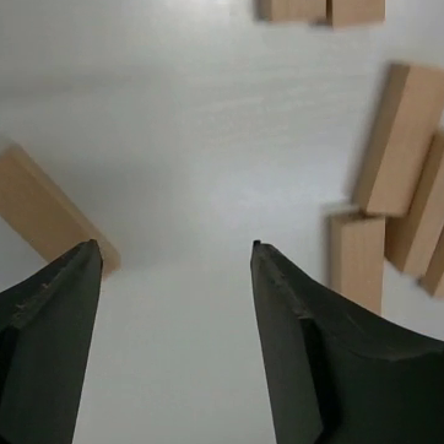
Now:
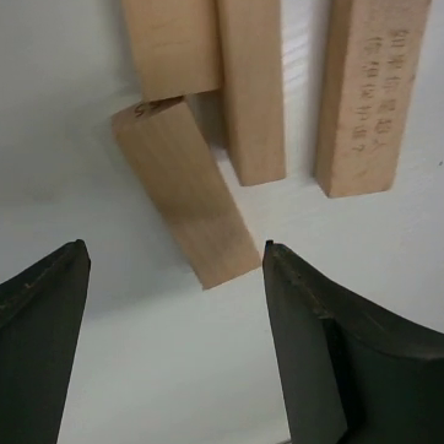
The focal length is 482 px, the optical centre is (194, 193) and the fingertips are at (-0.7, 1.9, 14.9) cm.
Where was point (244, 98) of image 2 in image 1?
[422, 227]
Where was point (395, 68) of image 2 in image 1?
out of view
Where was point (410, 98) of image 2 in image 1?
out of view
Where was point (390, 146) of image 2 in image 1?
out of view
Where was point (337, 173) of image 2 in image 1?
[442, 282]
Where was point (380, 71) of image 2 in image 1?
out of view
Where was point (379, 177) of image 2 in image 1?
out of view
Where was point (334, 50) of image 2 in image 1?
out of view
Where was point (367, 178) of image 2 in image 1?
out of view
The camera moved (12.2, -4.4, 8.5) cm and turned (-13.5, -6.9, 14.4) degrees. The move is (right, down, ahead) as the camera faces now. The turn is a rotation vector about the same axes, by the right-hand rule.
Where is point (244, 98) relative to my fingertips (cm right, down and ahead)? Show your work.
Same point in image 1: (422, 227)
Lens distortion: small
Without the rotation = (422, 227) rotated by (13.5, 6.9, -14.4) degrees = (491, 40)
Disparity in x = 491 − 244 = 247 px
Pixels from centre = 491 − 194 = 297 px
Depth = (focal length × move right − pixels from centre × move ahead) ÷ disparity = (482 × 12.2 − 297 × 8.5) ÷ 247 = (5880.4 − 2524.5) ÷ 247 = 3355.9 ÷ 247 = 13.6 cm
Right of the camera = (x − centre x) × depth ÷ focal length = (244 − 194) × 13.6 ÷ 482 = 1.4 cm
Down from the camera = (y − centre y) × depth ÷ focal length = (98 − 193) × 13.6 ÷ 482 = -2.7 cm
Offset = (right, down, depth) − fingertips = (1.4, -2.7, 13.6) − (-0.7, 1.9, 14.9) = (2.1, -4.6, -1.3) cm
Would the fingertips close on that exact spot? no
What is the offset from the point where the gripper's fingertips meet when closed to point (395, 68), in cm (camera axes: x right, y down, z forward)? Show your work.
Same point in image 1: out of view, so can't triangulate
Depth ≈ 14.6 cm
Right of the camera = (x − centre x) × depth ÷ focal length = (395 − 194) × 14.6 ÷ 482 = 6.1 cm
Down from the camera = (y − centre y) × depth ÷ focal length = (68 − 193) × 14.6 ÷ 482 = -3.8 cm
Offset = (right, down, depth) − fingertips = (6.1, -3.8, 14.6) − (-0.7, 1.9, 14.9) = (6.8, -5.7, -0.3) cm
Would the fingertips close on that exact spot? no
